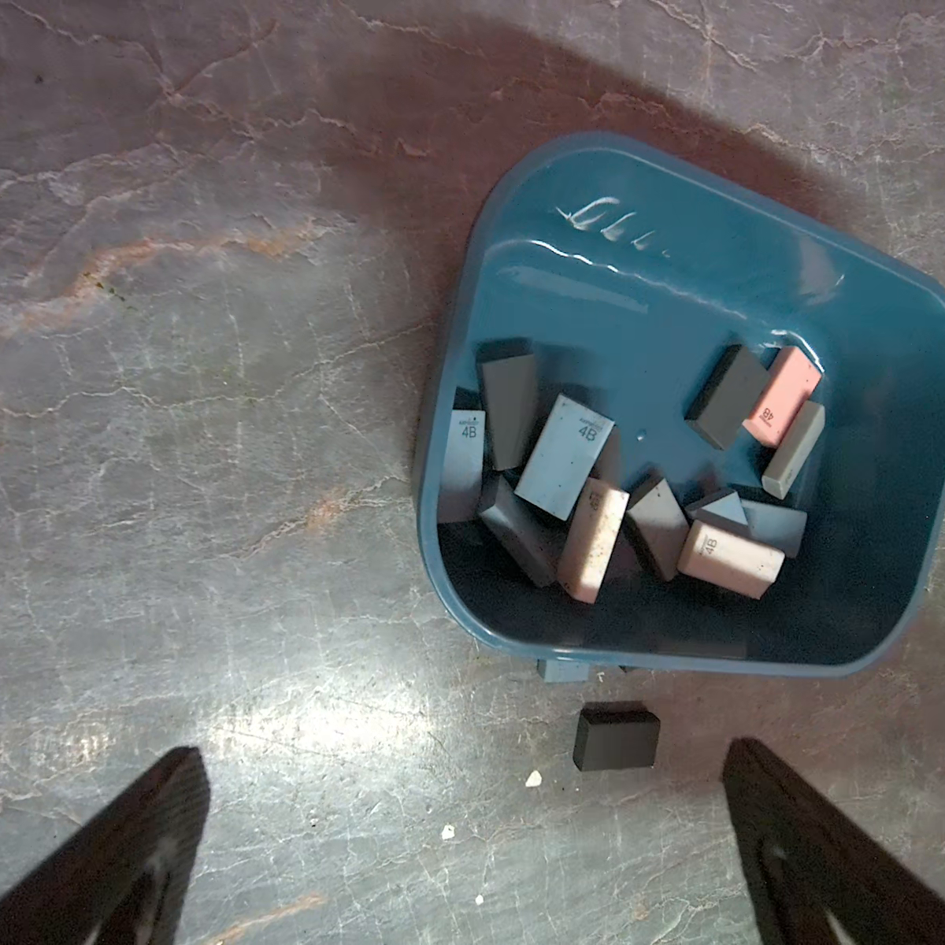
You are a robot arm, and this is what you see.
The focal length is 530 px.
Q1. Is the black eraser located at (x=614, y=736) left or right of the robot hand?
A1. right

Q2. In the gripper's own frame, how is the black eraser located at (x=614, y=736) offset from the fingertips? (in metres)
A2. right: 0.077 metres, down: 0.150 metres, forward: 0.123 metres

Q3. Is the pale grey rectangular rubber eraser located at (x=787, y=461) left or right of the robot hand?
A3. right

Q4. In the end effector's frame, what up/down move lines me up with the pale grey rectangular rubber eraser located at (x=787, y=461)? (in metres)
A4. down: 0.030 metres

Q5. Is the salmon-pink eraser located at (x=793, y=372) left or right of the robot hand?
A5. right

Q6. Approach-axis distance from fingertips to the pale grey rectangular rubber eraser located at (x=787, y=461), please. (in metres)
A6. roughly 0.180 metres

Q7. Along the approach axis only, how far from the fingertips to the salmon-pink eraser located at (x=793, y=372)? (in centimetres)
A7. roughly 20.3 centimetres

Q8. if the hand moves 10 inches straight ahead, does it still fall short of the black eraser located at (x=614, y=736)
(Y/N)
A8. N

